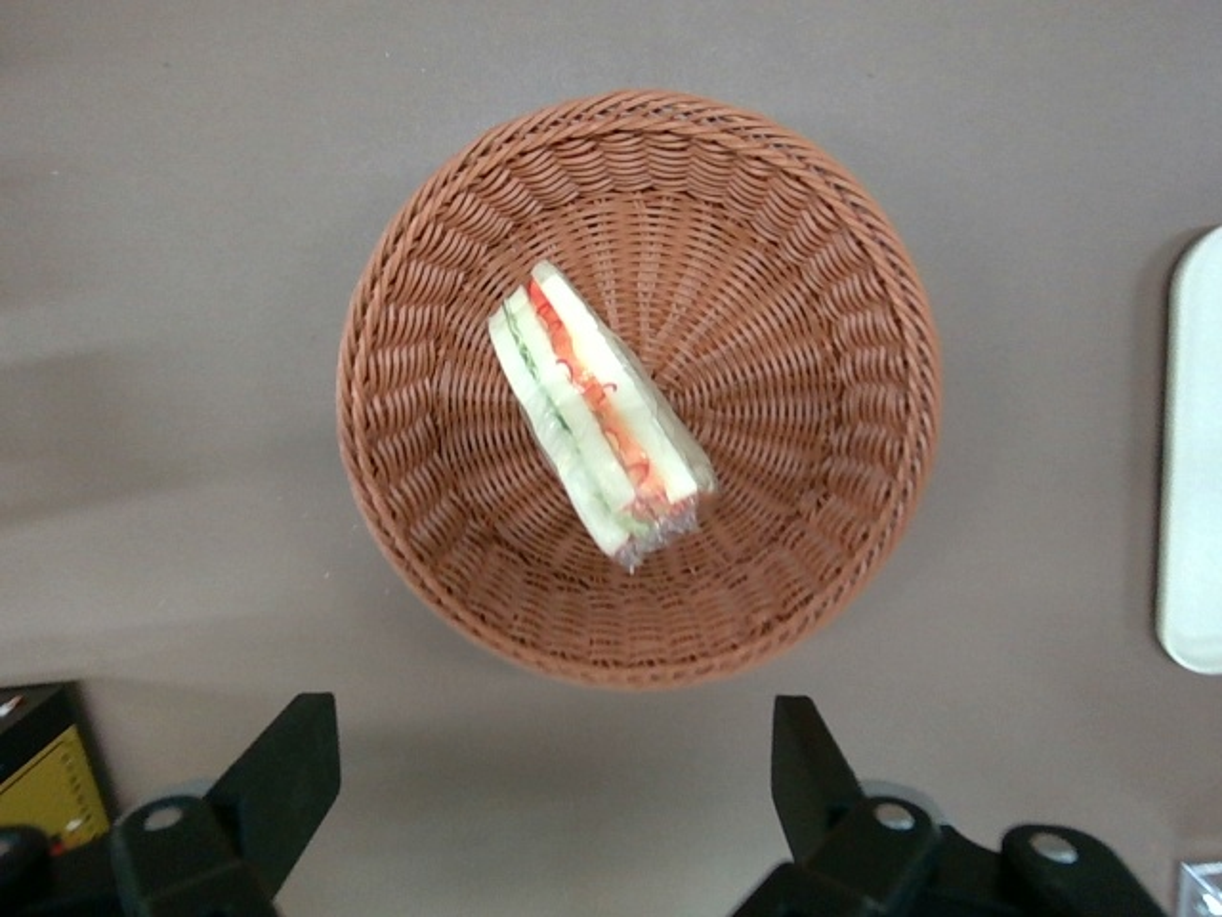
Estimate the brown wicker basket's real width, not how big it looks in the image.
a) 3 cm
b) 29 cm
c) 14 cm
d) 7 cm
b)
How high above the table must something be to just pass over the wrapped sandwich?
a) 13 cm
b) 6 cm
a)
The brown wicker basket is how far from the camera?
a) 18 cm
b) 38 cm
b)
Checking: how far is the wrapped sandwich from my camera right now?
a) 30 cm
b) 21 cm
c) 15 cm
a)
